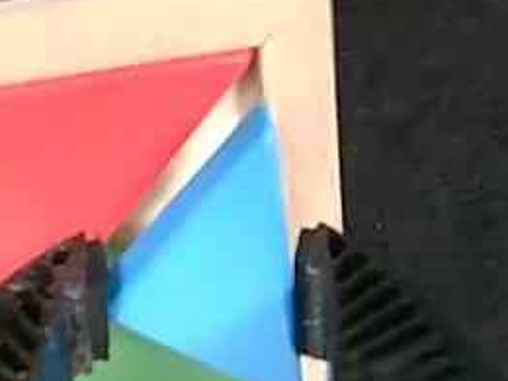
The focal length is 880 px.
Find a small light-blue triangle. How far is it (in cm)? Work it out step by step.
Pixel: (223, 245)
Edges: (117, 264), (290, 254)
Span in the image = √((290 - 117)² + (264 - 254)²) = 173 px
Physical span ≈ 2.5 cm
Depth = focal length × physical span / span in the image = 880 × 2.5 / 173 = 12.7 cm
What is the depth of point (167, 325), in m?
0.122
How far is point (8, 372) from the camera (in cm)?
10.0
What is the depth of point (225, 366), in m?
0.124
